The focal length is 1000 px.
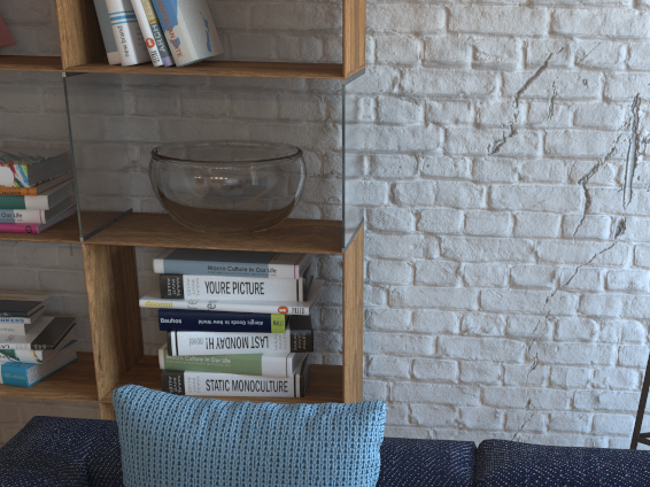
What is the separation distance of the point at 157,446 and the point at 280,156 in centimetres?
115

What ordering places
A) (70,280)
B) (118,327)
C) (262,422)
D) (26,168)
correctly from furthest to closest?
(70,280) > (118,327) > (26,168) > (262,422)

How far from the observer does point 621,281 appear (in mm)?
2784

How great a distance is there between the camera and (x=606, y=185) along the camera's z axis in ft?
8.97

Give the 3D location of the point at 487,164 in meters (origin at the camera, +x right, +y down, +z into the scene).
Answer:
(0.44, -0.21, 2.77)

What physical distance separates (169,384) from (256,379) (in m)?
0.23

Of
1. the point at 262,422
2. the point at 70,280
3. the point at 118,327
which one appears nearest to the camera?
the point at 262,422

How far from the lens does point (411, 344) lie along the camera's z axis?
2924 millimetres

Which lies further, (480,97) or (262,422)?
(480,97)

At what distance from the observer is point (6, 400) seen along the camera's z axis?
3.18m

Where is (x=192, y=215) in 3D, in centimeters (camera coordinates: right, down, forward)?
(-33, -6, 256)

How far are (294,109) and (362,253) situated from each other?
422 millimetres

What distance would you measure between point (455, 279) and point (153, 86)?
98 cm

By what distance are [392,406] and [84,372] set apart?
2.94 ft

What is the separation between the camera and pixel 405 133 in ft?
9.16

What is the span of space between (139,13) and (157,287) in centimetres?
69

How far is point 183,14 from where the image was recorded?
2488 mm

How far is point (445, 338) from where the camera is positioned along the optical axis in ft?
9.53

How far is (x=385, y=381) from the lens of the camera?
2965mm

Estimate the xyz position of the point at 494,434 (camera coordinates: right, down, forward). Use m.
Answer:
(0.51, 0.57, 2.95)

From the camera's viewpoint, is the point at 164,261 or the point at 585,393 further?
the point at 585,393

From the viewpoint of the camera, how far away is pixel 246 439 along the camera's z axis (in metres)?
1.84
